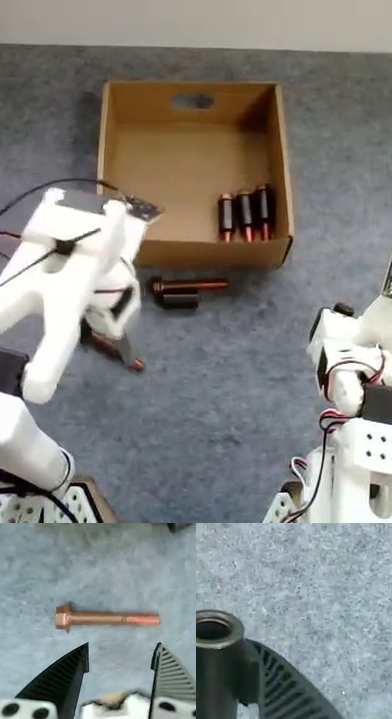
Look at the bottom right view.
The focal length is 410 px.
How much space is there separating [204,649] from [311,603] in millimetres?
67

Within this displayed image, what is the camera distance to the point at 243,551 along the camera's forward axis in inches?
6.64

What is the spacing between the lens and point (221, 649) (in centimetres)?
10.9

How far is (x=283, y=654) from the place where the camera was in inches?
6.43

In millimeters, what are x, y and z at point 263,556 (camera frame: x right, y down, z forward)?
(-13, -27, 168)

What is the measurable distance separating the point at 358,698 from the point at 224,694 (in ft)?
0.204

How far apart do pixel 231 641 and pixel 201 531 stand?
0.077 meters

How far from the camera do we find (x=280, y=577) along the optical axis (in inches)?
6.57

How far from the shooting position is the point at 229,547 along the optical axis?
0.169 meters

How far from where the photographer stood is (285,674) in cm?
11.1

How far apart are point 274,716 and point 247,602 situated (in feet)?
0.252

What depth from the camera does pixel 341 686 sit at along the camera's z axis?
0.530ft

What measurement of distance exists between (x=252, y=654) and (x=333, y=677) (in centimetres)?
5.2

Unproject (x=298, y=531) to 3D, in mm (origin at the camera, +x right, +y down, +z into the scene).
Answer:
(2, -37, 169)

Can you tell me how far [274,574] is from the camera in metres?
0.167

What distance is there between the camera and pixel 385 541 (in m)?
0.168

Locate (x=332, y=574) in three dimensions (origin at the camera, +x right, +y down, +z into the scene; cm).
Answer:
(1.6, -1.9, 16.7)
